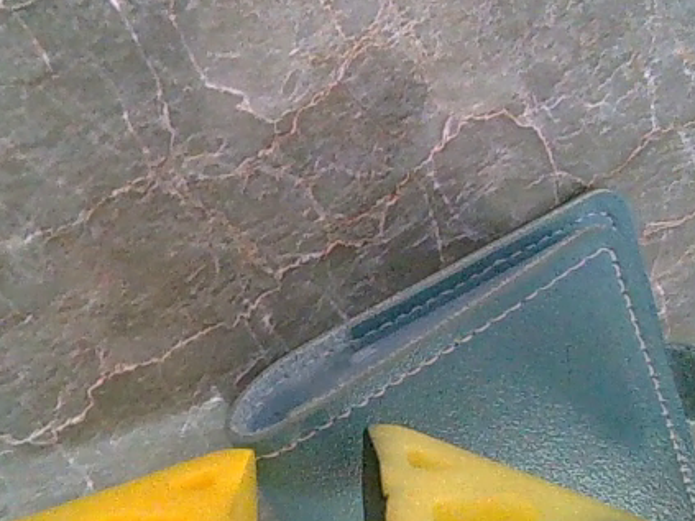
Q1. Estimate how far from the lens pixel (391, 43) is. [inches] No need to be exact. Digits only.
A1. 4

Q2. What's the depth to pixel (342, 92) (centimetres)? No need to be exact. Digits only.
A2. 10

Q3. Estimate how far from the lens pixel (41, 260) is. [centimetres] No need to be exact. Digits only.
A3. 9

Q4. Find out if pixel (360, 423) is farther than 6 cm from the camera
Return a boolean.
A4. True

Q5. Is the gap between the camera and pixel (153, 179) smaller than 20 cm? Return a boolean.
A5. True

